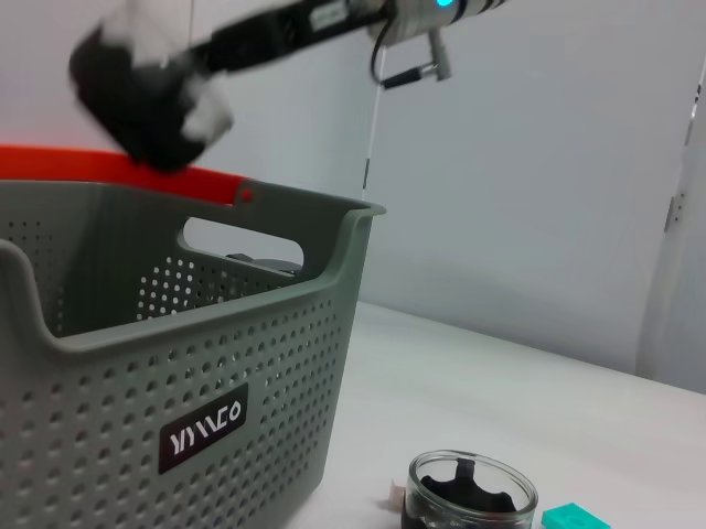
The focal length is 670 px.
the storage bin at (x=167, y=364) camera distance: 261 mm
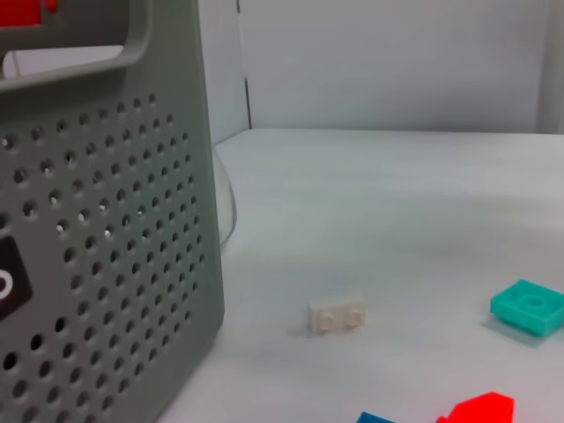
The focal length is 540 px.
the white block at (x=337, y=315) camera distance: 299 mm
